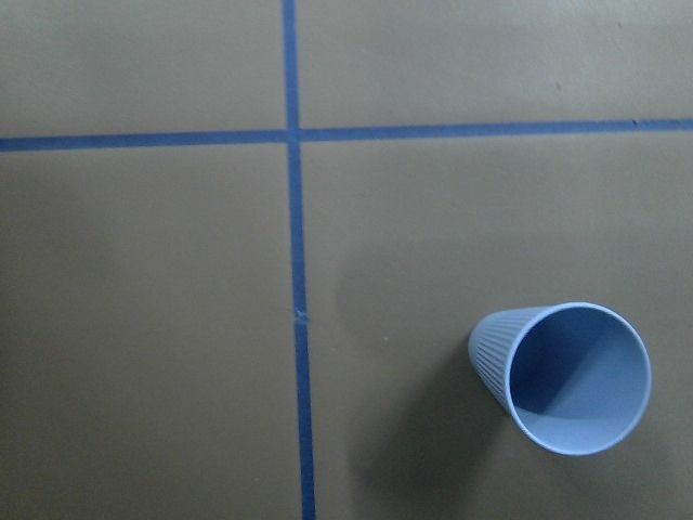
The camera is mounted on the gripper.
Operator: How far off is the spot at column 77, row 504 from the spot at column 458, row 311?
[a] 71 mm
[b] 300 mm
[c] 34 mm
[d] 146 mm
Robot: b
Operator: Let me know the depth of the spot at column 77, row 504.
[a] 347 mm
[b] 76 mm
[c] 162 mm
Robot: a
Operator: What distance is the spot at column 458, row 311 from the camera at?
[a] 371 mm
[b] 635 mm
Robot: a
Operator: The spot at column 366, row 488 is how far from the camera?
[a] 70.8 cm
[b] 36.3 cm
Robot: b
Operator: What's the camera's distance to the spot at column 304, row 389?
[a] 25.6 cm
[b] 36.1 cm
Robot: b
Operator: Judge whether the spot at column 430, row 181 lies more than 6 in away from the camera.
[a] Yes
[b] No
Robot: a
